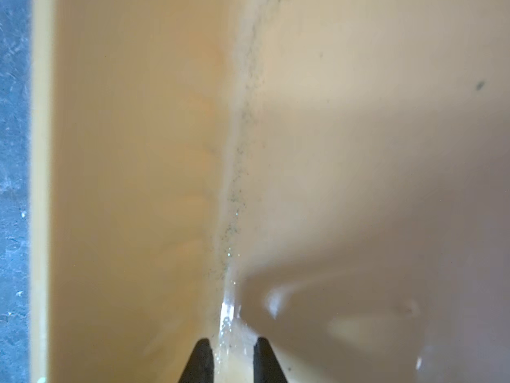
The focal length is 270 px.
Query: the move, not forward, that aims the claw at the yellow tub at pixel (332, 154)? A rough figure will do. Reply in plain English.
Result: In the wrist camera view, aligning the jaws with the yellow tub takes a move of 33 mm right and 60 mm up.
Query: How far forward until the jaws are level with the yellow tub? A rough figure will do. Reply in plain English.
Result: Along where the gripper points, the separation between its tips and the yellow tub is 29 mm.
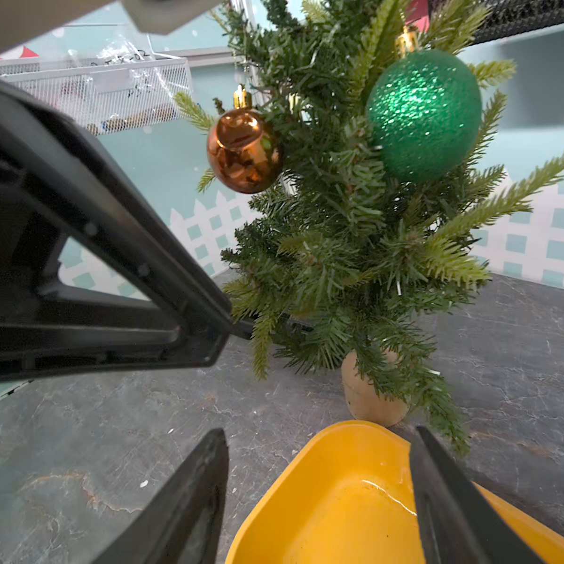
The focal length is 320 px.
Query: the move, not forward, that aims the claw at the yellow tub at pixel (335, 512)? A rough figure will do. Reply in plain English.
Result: In the wrist camera view, aligning the jaws with the yellow tub takes a move of 12 mm right and 223 mm down.
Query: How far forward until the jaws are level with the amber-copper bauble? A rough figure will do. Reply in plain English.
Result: Along where the gripper points, the separation between its tips and the amber-copper bauble is 132 mm.
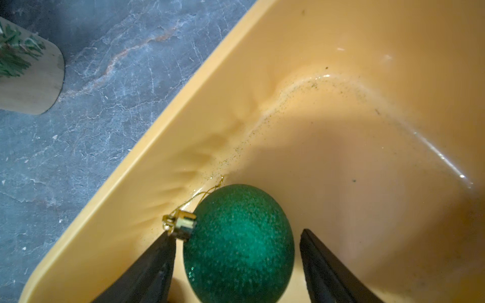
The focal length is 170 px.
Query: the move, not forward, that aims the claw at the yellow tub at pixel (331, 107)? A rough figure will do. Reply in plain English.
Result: In the wrist camera view, aligning the jaws with the yellow tub takes a move of 61 mm right and 59 mm up.
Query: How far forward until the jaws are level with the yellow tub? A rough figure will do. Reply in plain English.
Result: Along where the gripper points, the separation between its tips and the yellow tub is 52 mm.
